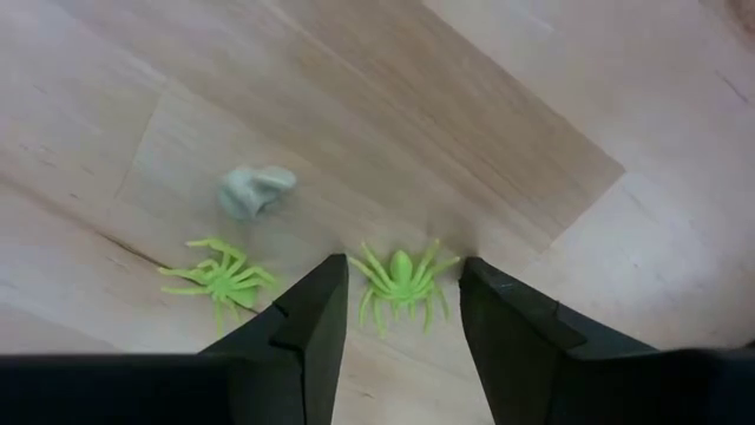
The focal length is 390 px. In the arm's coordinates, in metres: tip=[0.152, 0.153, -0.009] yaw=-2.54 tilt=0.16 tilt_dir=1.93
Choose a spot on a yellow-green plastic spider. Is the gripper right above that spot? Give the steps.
Yellow-green plastic spider: at (401, 280)
Going straight down, the gripper lands at: (412, 276)
Offset right in the image ≈ -0.003 m
Offset up in the image ≈ -0.001 m
Image right, in the arm's axes = (cos(yaw), sin(yaw)) = (cos(-2.54), sin(-2.54)) = (-0.824, -0.566)
Image up, in the arm's axes = (-sin(yaw), cos(yaw)) = (0.566, -0.824)
Move = offset right × image right + offset up × image up = -0.003 × (-0.824, -0.566) + (-0.001) × (0.566, -0.824) = (0.002, 0.003) m
New position = tip + move = (0.152, 0.153) + (0.002, 0.003) = (0.154, 0.156) m
Length of the move = √(0.002² + 0.003²) = 0.004 m
Lined up (within 0.02 m)? 0.004 < 0.02, so yes
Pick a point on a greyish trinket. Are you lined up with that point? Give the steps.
Greyish trinket: at (257, 191)
Going straight down, the gripper lands at: (412, 276)
Offset right in the image ≈ -0.040 m
Offset up in the image ≈ 0.026 m
Image right, in the arm's axes = (cos(yaw), sin(yaw)) = (cos(-2.54), sin(-2.54)) = (-0.824, -0.566)
Image up, in the arm's axes = (-sin(yaw), cos(yaw)) = (0.566, -0.824)
Move = offset right × image right + offset up × image up = -0.040 × (-0.824, -0.566) + 0.026 × (0.566, -0.824) = (0.048, 0.001) m
New position = tip + move = (0.152, 0.153) + (0.048, 0.001) = (0.200, 0.154) m
Length of the move = √(0.048² + 0.001²) = 0.048 m
Lined up (within 0.02 m)? 0.048 ≥ 0.02, so no
